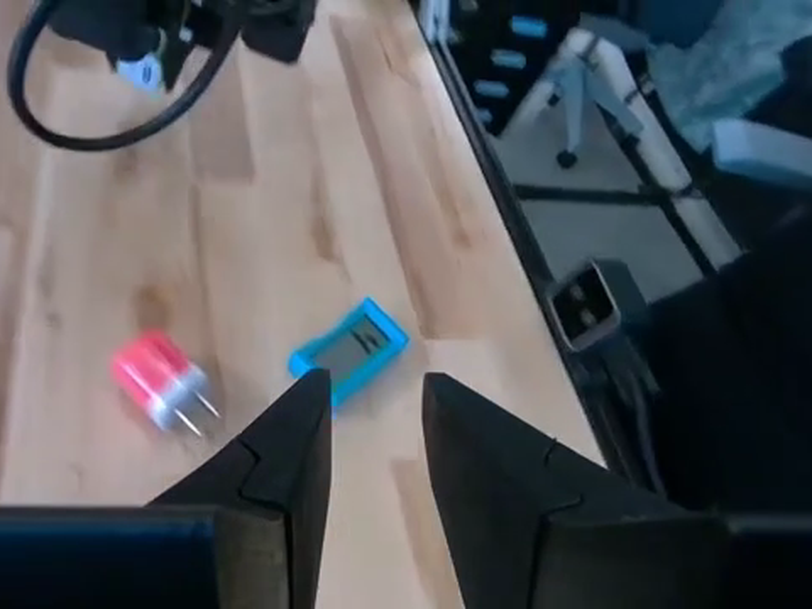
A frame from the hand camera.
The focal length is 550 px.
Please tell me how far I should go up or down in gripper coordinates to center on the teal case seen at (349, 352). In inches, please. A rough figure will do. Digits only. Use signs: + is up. -3
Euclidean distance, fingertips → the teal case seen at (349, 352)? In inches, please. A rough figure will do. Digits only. 8
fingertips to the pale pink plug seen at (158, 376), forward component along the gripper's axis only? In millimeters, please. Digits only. 126
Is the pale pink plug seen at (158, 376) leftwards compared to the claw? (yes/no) yes
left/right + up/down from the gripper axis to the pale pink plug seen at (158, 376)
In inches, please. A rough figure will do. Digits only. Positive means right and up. -3, -2
